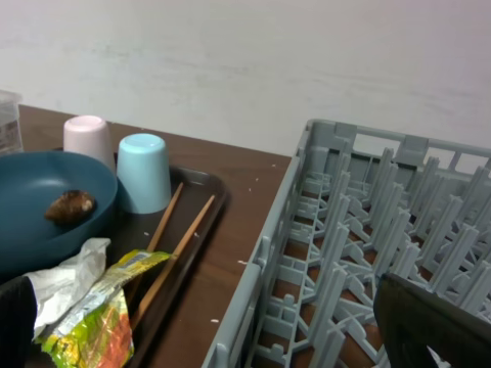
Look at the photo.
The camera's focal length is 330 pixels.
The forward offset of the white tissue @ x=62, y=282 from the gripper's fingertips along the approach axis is 0.136 m.
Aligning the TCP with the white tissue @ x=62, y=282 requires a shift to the left.
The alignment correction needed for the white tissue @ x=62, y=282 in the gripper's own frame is 0.117 m to the left and 0.113 m down.
